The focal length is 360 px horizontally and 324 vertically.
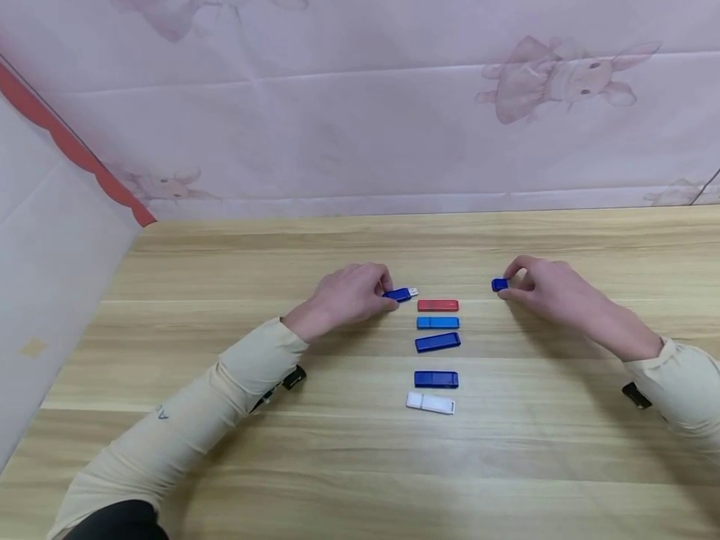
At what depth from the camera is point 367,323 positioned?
0.489 m

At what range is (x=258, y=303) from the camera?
1.772 feet

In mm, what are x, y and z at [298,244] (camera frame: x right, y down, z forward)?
(-100, -45, 592)

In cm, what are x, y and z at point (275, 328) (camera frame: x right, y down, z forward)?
(-8.5, 6.6, 36.9)

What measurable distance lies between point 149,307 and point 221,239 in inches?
6.19

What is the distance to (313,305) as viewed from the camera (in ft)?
1.300

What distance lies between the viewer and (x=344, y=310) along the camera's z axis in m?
0.388

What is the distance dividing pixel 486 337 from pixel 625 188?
1.146 ft

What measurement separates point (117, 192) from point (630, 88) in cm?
75.0

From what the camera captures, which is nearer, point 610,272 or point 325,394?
point 325,394

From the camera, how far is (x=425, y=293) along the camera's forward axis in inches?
19.89

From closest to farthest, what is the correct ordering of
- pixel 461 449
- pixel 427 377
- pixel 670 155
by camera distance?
pixel 461 449, pixel 427 377, pixel 670 155

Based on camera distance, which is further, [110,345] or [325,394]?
[110,345]

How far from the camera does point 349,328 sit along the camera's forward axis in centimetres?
48.9

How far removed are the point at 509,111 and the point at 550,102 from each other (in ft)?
0.163

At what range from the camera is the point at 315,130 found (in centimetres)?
50.9

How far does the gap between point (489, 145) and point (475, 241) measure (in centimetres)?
15.5

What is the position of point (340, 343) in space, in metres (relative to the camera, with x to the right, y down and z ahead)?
(-0.026, 0.108, 0.477)

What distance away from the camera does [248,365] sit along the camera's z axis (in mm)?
351

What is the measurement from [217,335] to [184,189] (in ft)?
0.889

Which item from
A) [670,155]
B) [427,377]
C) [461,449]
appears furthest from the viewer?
[670,155]

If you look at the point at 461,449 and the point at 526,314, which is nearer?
the point at 461,449

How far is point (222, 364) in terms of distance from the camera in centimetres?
35.8
